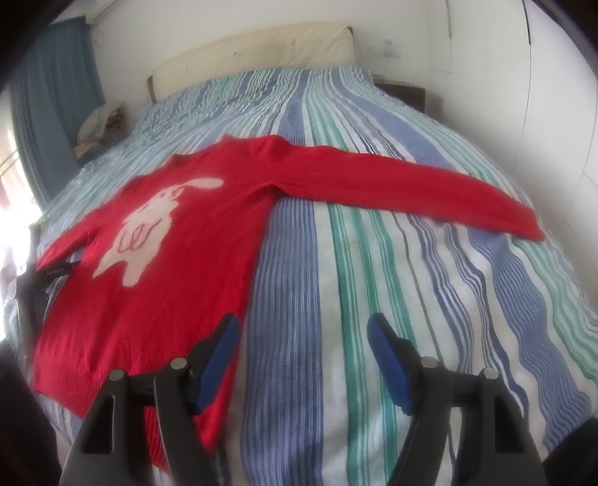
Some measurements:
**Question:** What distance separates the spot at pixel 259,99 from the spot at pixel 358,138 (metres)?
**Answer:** 0.862

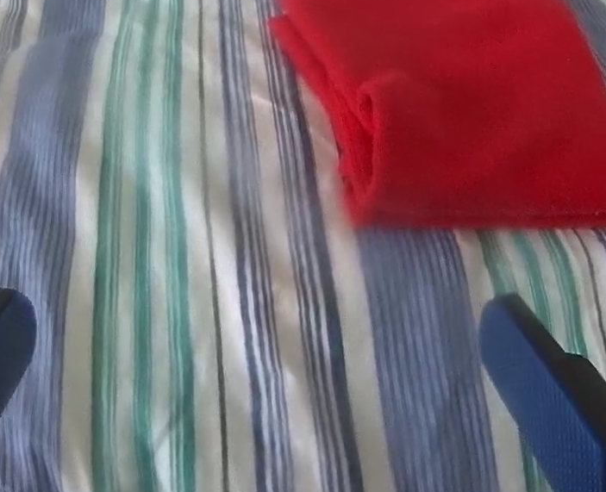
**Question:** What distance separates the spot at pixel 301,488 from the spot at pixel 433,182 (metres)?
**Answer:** 0.152

